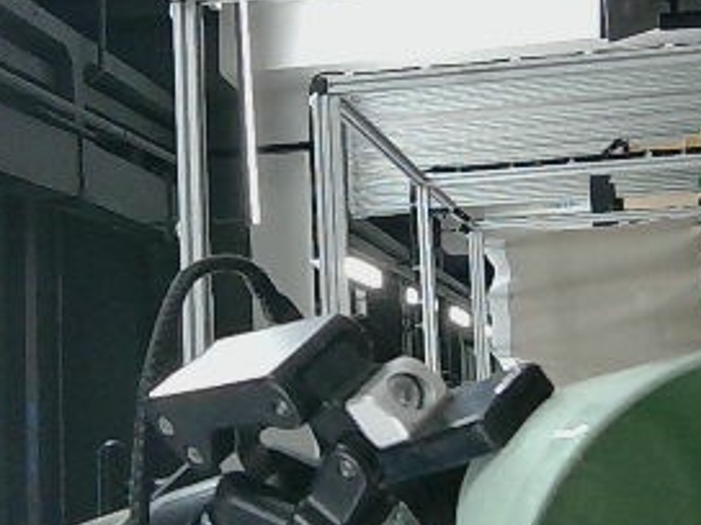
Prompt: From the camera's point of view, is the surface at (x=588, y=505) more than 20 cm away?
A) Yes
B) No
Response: A) Yes

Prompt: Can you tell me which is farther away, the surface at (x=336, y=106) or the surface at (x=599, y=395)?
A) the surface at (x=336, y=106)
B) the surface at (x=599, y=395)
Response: A) the surface at (x=336, y=106)

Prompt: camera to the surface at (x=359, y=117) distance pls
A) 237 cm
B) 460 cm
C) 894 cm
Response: A) 237 cm

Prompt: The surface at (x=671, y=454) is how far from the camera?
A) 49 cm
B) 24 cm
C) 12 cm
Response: B) 24 cm

